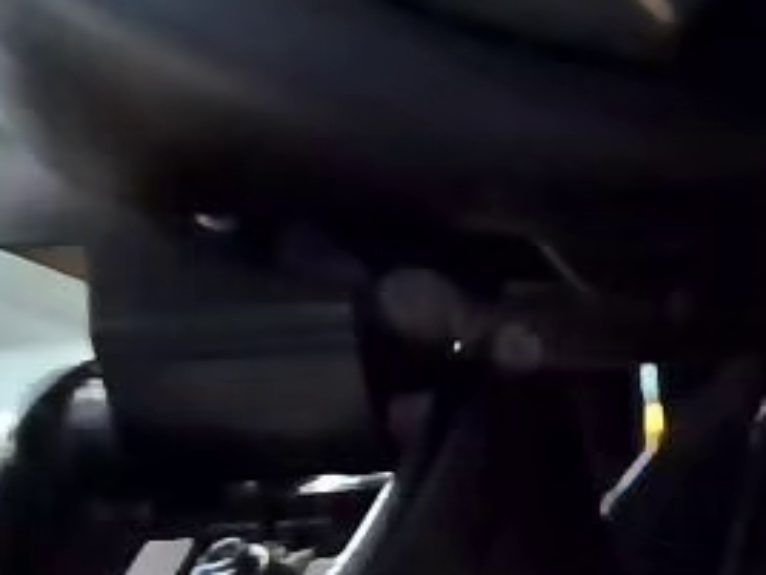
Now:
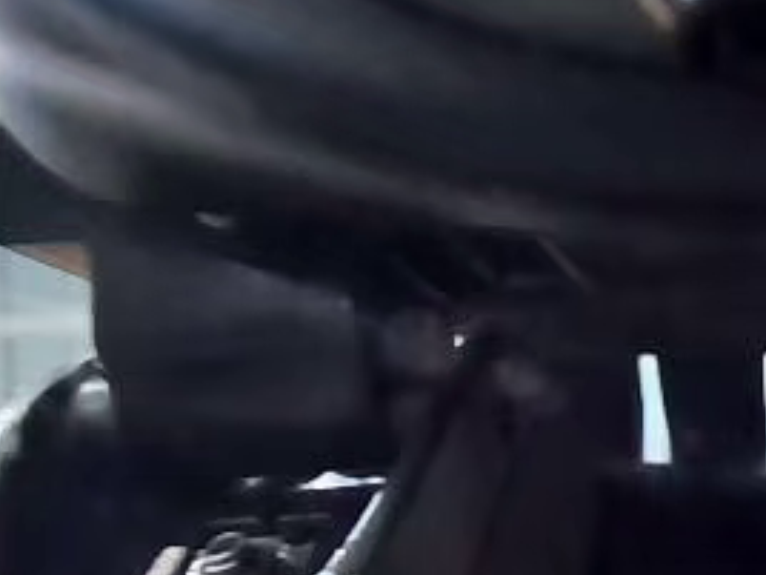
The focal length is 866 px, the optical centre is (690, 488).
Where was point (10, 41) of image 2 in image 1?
moved
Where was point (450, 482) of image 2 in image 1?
on the gripper
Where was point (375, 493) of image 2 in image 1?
on the gripper
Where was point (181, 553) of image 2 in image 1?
on the gripper
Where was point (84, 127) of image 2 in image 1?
on the gripper
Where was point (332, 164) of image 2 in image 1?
on the gripper
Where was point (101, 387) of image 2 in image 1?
on the gripper
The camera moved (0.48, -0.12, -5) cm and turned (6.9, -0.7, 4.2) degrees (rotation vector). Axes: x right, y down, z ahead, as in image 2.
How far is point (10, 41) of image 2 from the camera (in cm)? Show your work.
In image 1: it moved, so can't triangulate
Estimated depth ≈ 5.4 cm
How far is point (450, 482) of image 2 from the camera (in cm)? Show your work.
In image 1: it moves with the camera, so can't triangulate
Estimated depth ≈ 6.6 cm
